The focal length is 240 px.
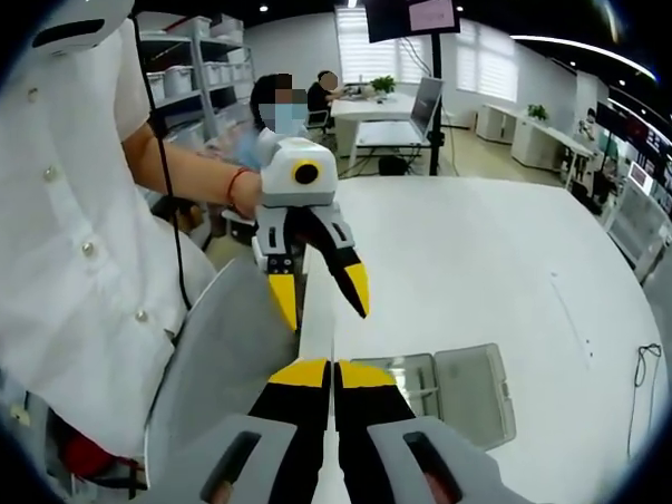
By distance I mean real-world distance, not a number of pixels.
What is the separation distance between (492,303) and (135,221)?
55.7 centimetres

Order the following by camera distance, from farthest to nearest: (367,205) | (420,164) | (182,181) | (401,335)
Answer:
(420,164), (367,205), (401,335), (182,181)

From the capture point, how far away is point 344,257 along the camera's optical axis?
0.732 feet

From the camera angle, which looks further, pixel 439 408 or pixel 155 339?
pixel 439 408

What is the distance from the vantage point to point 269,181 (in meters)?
0.209

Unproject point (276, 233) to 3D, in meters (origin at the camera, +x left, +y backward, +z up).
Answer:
(0.055, -0.215, 0.017)

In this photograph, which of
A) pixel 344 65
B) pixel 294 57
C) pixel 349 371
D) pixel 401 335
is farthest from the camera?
pixel 344 65

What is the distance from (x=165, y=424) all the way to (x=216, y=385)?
97 millimetres

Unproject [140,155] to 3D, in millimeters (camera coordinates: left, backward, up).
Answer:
(285, -236, 144)

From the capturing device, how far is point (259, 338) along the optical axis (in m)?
0.322

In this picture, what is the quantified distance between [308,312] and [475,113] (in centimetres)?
525.0

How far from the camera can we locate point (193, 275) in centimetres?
26.5

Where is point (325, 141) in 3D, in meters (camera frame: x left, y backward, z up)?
(0.149, -3.358, 1.711)

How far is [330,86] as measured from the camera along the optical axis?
2668 mm

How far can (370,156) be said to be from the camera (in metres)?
2.579

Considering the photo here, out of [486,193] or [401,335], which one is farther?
[486,193]

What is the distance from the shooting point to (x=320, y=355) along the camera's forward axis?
0.342 meters

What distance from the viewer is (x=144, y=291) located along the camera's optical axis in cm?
17.0

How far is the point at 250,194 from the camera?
26.6 cm

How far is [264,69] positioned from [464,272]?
15.372 ft

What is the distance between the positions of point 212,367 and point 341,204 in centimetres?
52.5

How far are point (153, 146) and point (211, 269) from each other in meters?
0.214

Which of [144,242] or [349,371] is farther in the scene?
[144,242]
